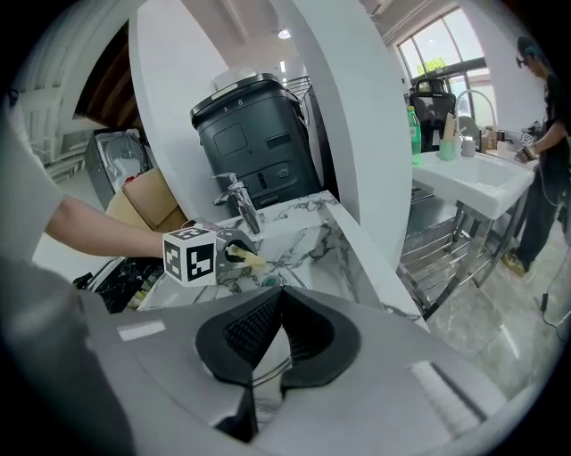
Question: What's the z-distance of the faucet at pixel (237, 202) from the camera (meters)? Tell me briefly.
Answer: Measured from the camera, the faucet at pixel (237, 202) is 0.332 meters away.

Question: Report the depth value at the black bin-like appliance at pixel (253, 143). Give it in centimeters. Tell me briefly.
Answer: Measured from the camera, the black bin-like appliance at pixel (253, 143) is 58.3 centimeters away.

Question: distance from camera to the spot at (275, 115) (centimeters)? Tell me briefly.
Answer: From the lens, the spot at (275, 115) is about 53.1 centimeters away.

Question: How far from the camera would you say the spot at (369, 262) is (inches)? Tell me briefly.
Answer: From where the picture was taken, the spot at (369, 262) is about 5.5 inches away.

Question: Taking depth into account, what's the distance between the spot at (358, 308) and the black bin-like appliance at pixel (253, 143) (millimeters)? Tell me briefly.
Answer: From the spot at (358, 308) to the black bin-like appliance at pixel (253, 143) it is 700 millimeters.

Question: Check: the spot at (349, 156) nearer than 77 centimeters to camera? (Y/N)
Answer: Y

